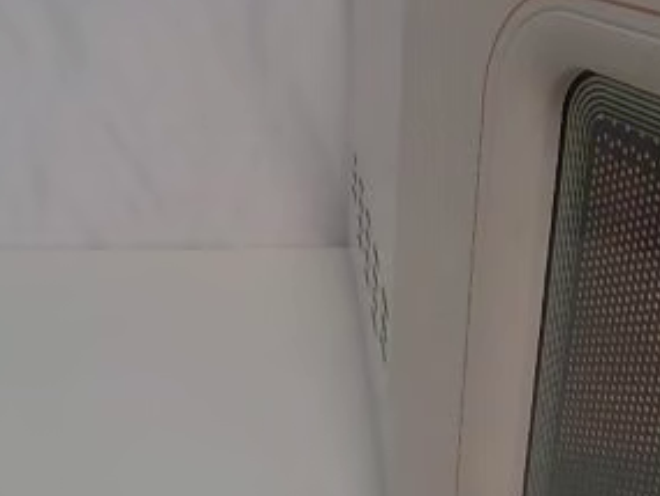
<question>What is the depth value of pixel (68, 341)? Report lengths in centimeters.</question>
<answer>Around 47.9 centimeters.</answer>
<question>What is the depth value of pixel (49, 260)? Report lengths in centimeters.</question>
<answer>Around 55.9 centimeters.</answer>
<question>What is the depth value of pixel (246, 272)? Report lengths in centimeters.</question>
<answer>Around 55.1 centimeters.</answer>
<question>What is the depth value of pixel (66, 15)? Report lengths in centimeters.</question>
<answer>Around 51.7 centimeters.</answer>
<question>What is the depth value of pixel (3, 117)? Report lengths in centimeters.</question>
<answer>Around 54.2 centimeters.</answer>
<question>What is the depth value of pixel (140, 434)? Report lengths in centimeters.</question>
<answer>Around 41.2 centimeters.</answer>
